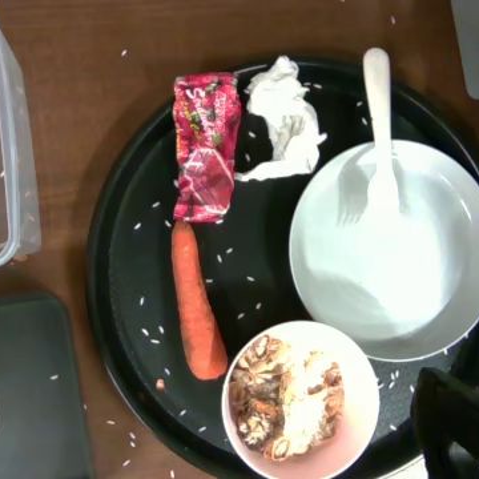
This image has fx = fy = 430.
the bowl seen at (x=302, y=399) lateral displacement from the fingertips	Right 0.077 metres.
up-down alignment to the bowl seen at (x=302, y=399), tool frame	Down 0.194 metres.
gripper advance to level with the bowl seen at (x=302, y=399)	0.183 metres.
